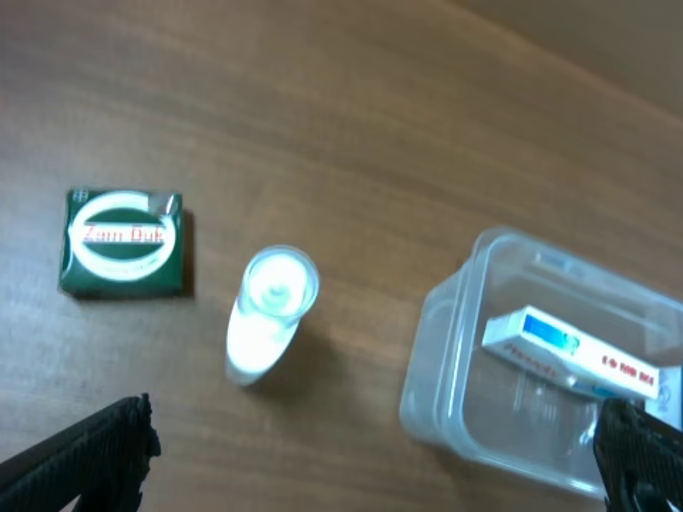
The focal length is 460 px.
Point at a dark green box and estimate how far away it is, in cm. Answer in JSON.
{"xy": [124, 222], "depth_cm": 27.3}
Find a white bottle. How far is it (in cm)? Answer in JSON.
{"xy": [279, 290], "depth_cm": 17.8}
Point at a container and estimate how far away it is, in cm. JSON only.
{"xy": [481, 410], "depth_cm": 33.5}
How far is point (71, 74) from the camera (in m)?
0.322
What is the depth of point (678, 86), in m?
0.503
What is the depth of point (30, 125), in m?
0.301
